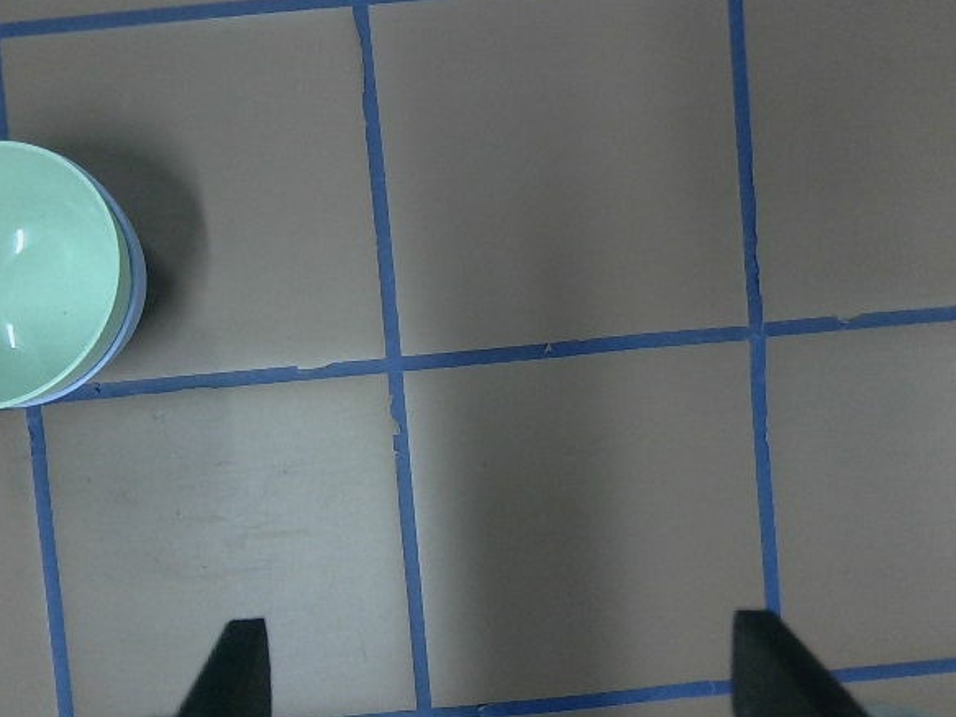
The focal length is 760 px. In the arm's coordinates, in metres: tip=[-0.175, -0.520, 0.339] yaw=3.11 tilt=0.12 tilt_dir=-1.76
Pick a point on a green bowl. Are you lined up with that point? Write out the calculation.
Green bowl: at (17, 256)
Going straight down, the gripper lands at: (449, 446)
Gap right in the image ≈ -0.275 m
Gap up in the image ≈ 0.128 m
Image right, in the arm's axes = (cos(yaw), sin(yaw)) = (cos(3.11), sin(3.11)) = (-1.000, 0.032)
Image up, in the arm's axes = (-sin(yaw), cos(yaw)) = (-0.032, -1.000)
Move = gap right × image right + gap up × image up = -0.275 × (-1.000, 0.032) + 0.128 × (-0.032, -1.000) = (0.271, -0.137) m
New position = tip + move = (-0.175, -0.520) + (0.271, -0.137) = (0.096, -0.657) m
Distance to move = √(0.271² + (-0.137)²) = 0.304 m
Lined up (within 0.02 m)? 0.304 ≥ 0.02, so no
